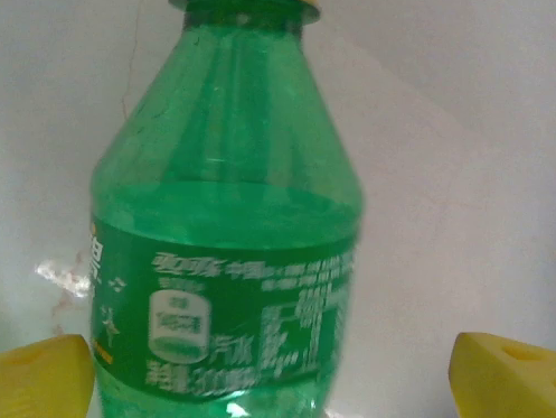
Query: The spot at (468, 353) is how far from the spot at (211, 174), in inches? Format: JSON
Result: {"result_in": 2.4}
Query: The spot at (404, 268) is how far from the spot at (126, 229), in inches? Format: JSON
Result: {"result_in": 3.9}
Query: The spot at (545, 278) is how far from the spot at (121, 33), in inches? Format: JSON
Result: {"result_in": 6.3}
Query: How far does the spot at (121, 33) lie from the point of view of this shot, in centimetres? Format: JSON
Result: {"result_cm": 11.8}
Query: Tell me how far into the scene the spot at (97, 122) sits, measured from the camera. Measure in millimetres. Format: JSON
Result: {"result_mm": 124}
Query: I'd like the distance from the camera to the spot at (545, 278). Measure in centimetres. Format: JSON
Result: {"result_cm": 15.6}
